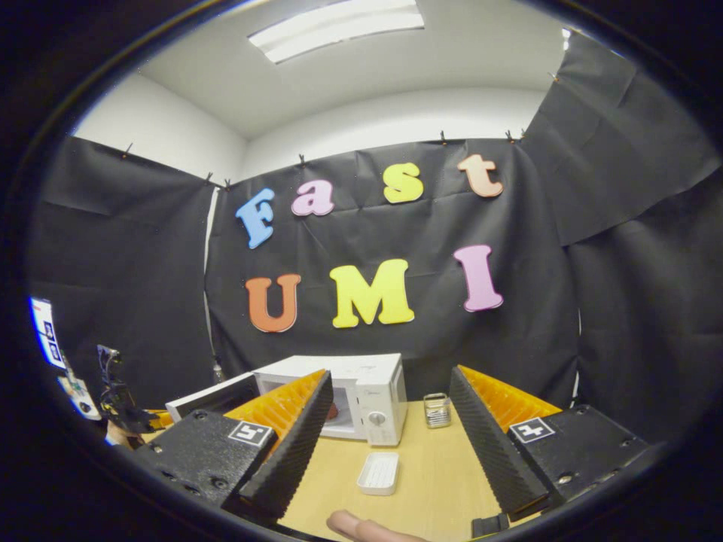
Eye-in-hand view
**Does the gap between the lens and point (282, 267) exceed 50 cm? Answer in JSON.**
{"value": true}

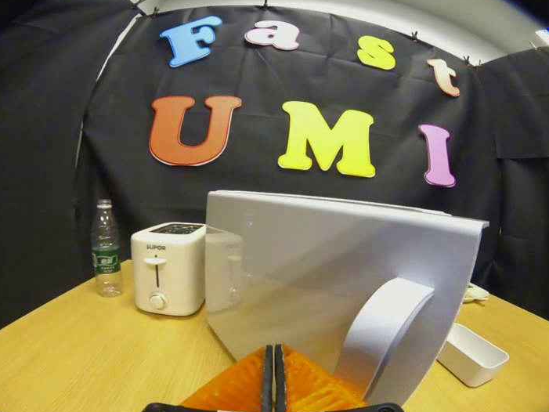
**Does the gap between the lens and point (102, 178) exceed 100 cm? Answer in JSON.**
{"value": false}

